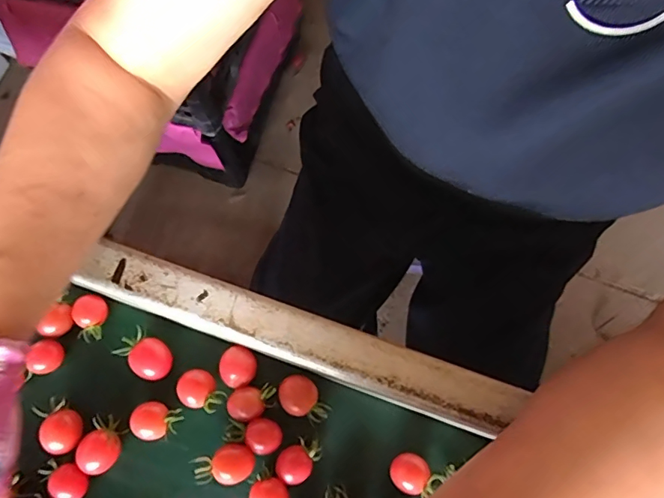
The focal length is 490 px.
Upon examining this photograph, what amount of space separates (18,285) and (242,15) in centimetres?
20.2

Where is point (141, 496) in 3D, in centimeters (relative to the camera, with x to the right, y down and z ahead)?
(-13.4, 17.4, 34.2)

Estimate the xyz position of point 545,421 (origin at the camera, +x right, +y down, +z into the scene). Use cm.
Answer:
(12.0, 9.7, 27.3)

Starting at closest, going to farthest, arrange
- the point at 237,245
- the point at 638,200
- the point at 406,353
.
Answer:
the point at 638,200
the point at 406,353
the point at 237,245

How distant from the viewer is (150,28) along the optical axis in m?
0.297

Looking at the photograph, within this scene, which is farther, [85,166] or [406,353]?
[406,353]

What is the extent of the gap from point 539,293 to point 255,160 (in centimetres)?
66.2

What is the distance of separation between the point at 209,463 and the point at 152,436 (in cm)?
4.5

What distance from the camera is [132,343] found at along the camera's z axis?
1.172ft

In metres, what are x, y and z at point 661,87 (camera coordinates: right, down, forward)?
(0.154, -0.075, 0.227)

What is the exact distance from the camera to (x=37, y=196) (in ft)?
0.895

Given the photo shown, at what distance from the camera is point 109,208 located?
318mm

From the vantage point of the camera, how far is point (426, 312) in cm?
54.6

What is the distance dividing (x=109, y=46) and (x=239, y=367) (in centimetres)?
22.5

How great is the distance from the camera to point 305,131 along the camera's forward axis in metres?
0.625

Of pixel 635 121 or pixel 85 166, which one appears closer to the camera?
pixel 635 121

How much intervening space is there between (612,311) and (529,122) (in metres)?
0.822

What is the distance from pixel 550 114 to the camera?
24.9cm

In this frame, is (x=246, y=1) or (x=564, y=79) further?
(x=246, y=1)

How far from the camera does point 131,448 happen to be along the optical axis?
0.349 m

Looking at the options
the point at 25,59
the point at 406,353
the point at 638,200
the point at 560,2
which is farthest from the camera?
the point at 25,59

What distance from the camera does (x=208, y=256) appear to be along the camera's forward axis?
909 mm

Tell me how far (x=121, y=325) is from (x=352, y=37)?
265 millimetres
